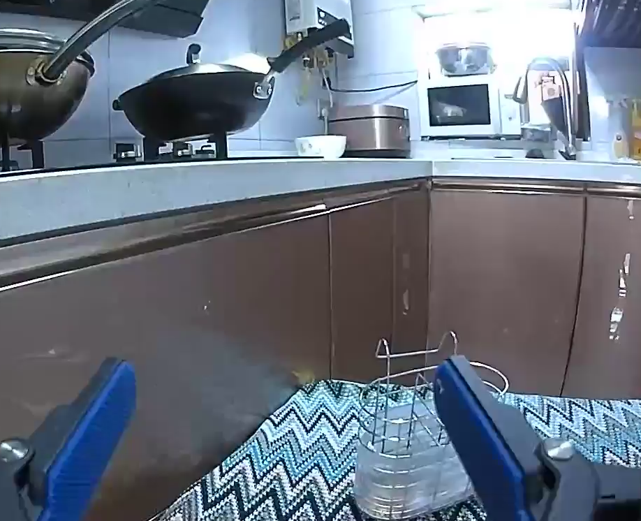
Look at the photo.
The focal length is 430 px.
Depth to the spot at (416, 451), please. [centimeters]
33.7 cm.
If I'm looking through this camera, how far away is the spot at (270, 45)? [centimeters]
139.3 cm.
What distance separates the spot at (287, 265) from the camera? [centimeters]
57.6 cm.
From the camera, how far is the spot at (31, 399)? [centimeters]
27.2 cm.
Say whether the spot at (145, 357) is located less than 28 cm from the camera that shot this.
No.
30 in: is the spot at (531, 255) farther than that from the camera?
Yes.
